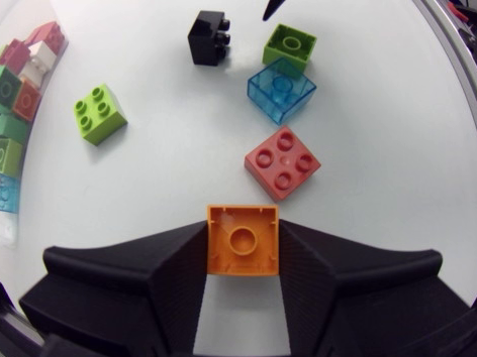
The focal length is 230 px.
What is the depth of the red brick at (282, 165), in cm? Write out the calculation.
Real span ≈ 3.1 cm
Edge pixels: (263, 142), (299, 185)
Span in pixels = √((299 - 263)² + (185 - 142)²) = 56 px
Depth = focal length · real span / span in pixels = 230 · 3.1 / 56 = 12.7 cm
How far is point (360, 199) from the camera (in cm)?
13.8
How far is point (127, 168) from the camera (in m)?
0.14
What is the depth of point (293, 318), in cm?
6.6
